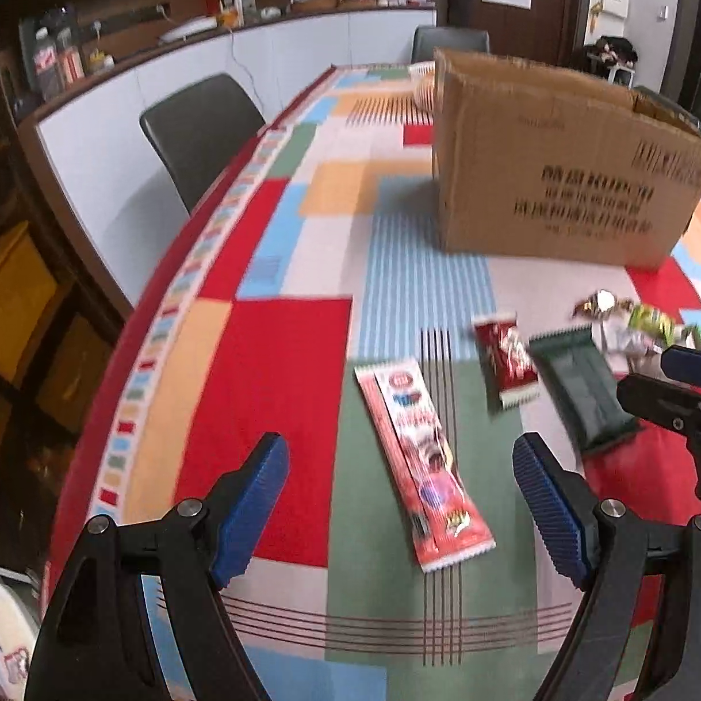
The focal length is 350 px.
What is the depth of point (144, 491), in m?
0.165
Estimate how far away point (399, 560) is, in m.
0.156
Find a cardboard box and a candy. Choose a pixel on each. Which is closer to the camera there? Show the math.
Cardboard box: at (553, 162), depth ≈ 20.5 cm
Candy: at (451, 531), depth ≈ 15.6 cm
Comparison: 15.6 < 20.5
Closer: candy
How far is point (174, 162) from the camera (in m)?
0.550
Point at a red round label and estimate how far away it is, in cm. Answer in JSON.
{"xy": [399, 380], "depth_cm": 20.9}
